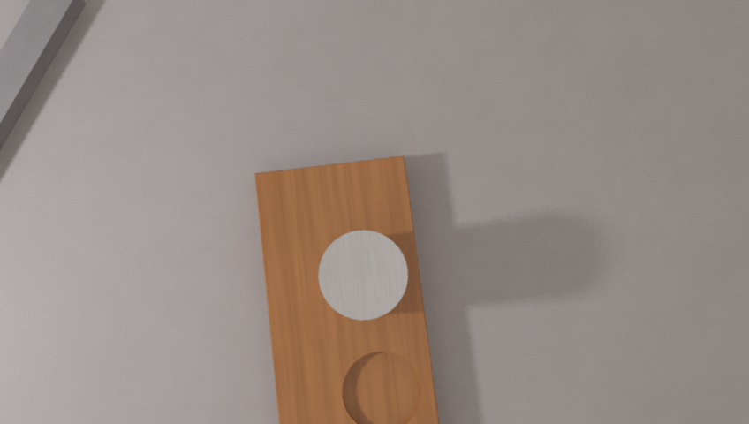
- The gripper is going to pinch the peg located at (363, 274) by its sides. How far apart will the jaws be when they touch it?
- 3.9 centimeters
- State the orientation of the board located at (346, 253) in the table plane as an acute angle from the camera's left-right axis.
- 83°
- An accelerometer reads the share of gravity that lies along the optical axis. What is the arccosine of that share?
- 8°
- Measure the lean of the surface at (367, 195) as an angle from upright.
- 90°
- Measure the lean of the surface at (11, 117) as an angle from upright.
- 0°
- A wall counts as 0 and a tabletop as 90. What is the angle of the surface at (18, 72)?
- 90°
